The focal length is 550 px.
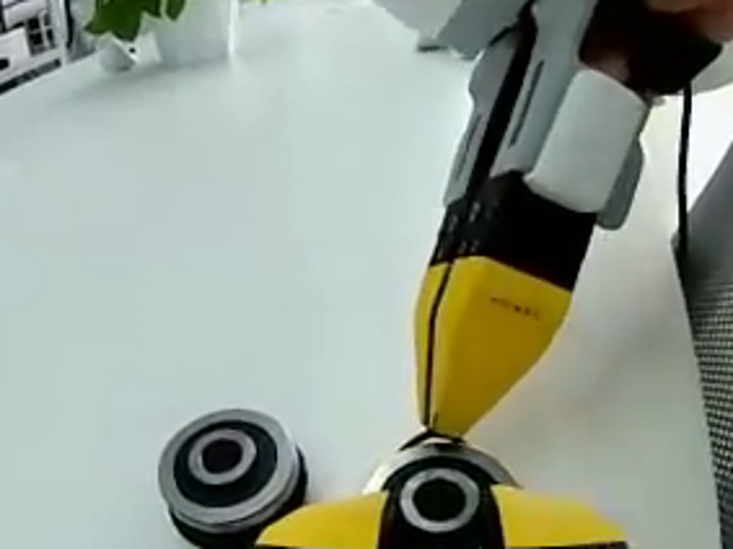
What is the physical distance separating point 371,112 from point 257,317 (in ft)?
0.915

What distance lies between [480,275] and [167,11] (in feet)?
2.504

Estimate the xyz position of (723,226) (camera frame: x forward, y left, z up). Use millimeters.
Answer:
(219, -168, 22)

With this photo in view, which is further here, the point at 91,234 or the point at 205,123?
the point at 205,123

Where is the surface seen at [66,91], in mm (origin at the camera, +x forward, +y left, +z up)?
(798, 526, 296)

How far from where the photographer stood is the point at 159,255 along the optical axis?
0.288 m

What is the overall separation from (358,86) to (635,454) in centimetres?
47.0

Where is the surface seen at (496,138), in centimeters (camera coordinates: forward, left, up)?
(17.1, -4.2, 4.5)

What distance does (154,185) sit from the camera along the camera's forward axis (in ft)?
1.235

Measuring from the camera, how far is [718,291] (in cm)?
21.1

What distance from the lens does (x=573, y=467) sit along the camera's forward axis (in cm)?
15.0

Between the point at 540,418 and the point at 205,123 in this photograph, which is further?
the point at 205,123

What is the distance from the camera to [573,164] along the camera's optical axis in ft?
0.391

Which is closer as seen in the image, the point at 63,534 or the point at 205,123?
the point at 63,534

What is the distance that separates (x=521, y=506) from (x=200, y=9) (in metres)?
0.813

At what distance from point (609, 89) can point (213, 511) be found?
147mm

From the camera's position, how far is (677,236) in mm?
238

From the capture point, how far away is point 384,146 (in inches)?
15.24

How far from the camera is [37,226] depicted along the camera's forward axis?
1.129 ft

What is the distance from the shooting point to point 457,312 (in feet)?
0.433

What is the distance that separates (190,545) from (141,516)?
2.1 cm

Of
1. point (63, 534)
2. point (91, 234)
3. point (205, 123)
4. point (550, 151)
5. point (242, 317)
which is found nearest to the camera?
point (550, 151)

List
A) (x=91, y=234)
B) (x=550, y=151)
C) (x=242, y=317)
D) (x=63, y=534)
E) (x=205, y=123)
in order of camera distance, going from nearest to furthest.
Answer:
1. (x=550, y=151)
2. (x=63, y=534)
3. (x=242, y=317)
4. (x=91, y=234)
5. (x=205, y=123)
